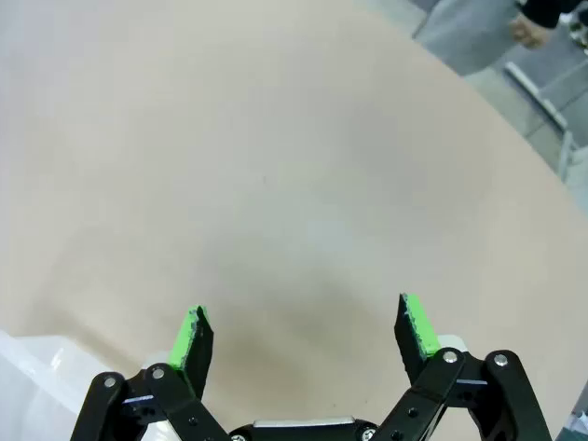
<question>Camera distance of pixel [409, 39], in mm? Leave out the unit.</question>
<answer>284</answer>
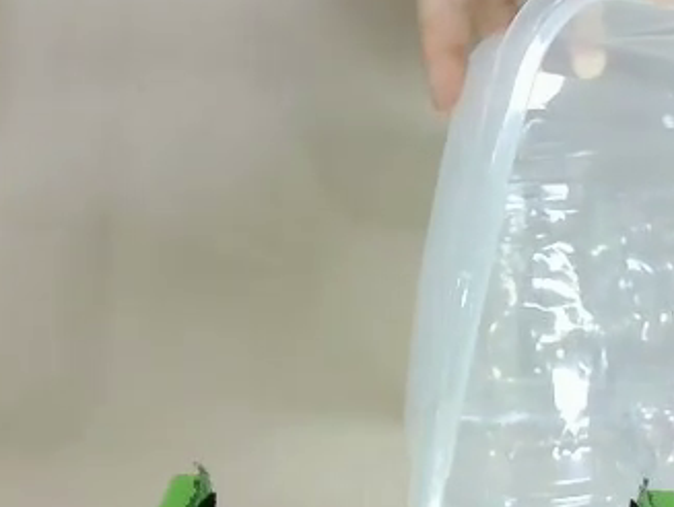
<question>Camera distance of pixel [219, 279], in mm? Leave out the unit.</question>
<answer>376</answer>
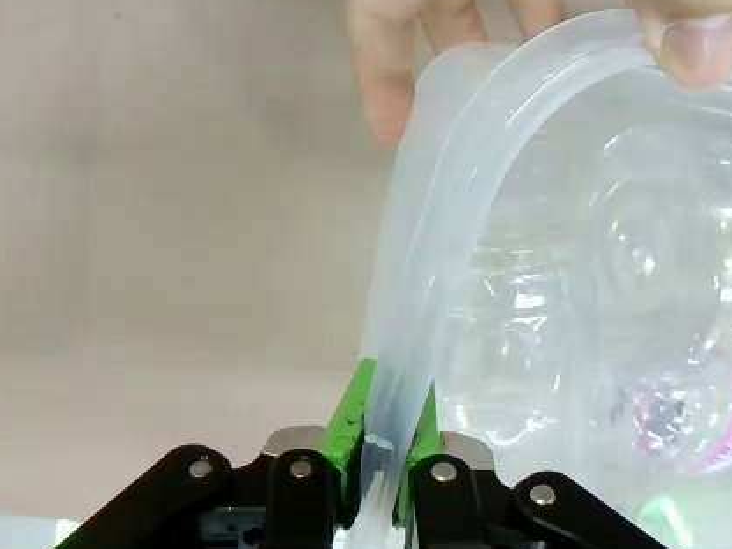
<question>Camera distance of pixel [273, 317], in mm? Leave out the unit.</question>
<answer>360</answer>
